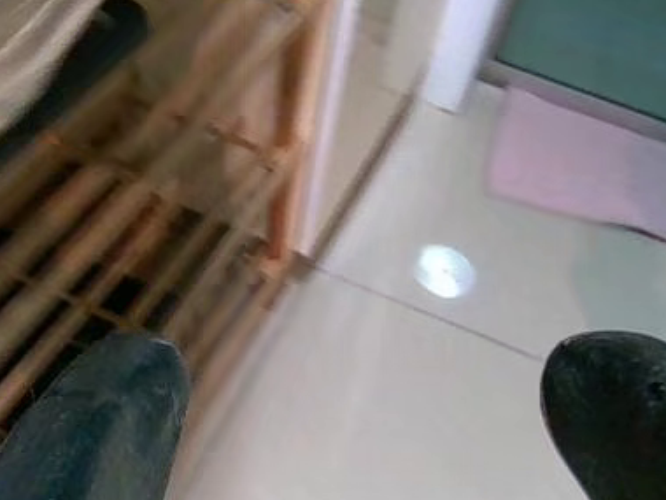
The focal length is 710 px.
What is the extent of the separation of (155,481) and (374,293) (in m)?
0.885

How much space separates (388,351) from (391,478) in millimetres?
169

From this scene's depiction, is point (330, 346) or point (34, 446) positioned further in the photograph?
point (330, 346)

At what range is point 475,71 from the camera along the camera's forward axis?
4.035 ft

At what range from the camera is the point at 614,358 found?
0.279 feet

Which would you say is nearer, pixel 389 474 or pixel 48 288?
pixel 48 288

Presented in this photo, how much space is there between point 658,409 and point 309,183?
0.749m

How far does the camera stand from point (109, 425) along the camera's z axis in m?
0.069

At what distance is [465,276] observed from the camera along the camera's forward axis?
1.010 meters

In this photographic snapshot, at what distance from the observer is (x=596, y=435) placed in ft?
0.287

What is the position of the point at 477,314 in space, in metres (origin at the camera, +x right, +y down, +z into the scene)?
(0.199, 0.090, 0.972)

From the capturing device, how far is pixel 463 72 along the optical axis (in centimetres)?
120.6

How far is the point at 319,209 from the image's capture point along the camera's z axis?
34.00 inches

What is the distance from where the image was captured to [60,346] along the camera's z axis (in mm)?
464

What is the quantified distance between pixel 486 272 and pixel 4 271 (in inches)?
29.73

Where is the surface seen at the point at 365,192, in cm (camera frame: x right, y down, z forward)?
(4.9, -8.6, 108.7)

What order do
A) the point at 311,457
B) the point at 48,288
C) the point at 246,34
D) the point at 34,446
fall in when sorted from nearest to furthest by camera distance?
1. the point at 34,446
2. the point at 48,288
3. the point at 246,34
4. the point at 311,457

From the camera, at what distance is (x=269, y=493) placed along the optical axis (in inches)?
30.49

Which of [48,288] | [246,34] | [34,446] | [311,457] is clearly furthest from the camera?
[311,457]

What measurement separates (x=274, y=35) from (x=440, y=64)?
644 mm

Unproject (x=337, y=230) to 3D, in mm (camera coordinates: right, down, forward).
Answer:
(6, -26, 1024)

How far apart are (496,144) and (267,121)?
60.0cm

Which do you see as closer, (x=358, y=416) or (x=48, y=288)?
(x=48, y=288)
